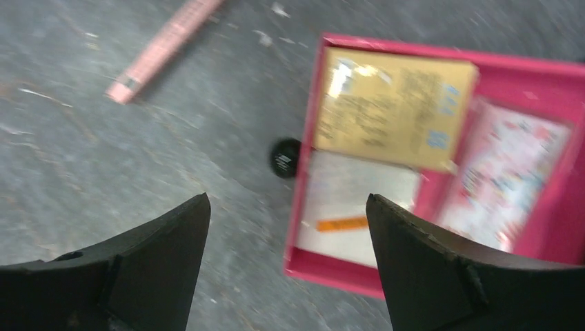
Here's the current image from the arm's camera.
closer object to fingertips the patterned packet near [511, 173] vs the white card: the white card
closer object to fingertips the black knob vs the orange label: the black knob
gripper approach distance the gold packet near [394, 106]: 7 centimetres
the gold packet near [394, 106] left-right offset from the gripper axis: right by 7 centimetres
